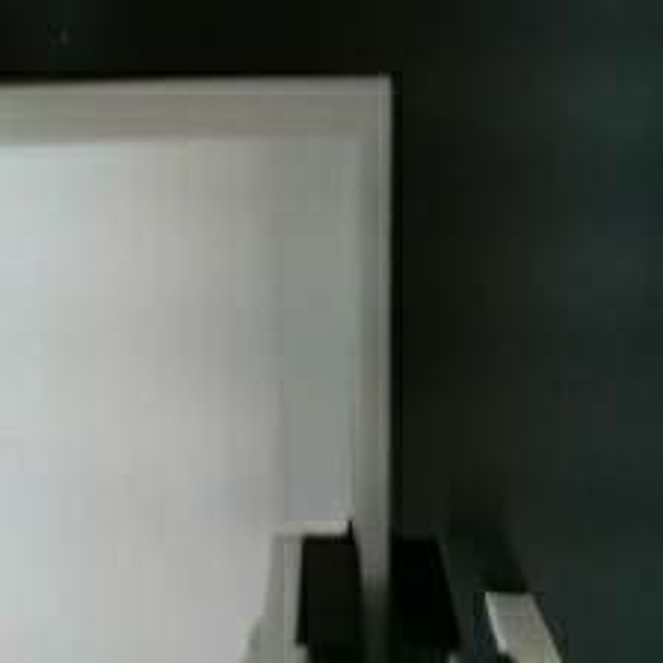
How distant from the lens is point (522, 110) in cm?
18.5

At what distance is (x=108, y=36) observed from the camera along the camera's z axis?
0.17m

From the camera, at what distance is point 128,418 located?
0.14 metres

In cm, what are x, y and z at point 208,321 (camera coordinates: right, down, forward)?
(-3.8, -0.1, 14.0)

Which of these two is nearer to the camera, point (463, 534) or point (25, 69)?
point (25, 69)

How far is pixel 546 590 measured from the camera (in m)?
0.21

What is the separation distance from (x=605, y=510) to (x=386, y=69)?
146 millimetres

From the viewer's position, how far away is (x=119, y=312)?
0.457ft

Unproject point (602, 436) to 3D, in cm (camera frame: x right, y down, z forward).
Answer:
(11.6, 2.7, 20.4)

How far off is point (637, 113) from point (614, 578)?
0.377ft

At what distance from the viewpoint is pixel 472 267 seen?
0.627 feet

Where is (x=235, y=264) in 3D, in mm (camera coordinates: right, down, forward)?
(-30, -10, 140)

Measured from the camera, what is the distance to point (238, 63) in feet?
0.58

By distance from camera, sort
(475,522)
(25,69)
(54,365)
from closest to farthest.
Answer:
1. (54,365)
2. (25,69)
3. (475,522)

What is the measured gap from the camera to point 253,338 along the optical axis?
0.14 metres

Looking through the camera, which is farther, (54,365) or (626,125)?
(626,125)

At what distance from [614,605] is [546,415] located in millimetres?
63

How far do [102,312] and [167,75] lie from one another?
0.208ft

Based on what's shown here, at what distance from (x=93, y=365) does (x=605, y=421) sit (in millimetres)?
200

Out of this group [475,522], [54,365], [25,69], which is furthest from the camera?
[475,522]

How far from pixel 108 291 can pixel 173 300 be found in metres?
0.02

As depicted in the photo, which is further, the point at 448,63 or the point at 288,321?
the point at 448,63

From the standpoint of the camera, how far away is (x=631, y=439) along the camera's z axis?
0.673 feet
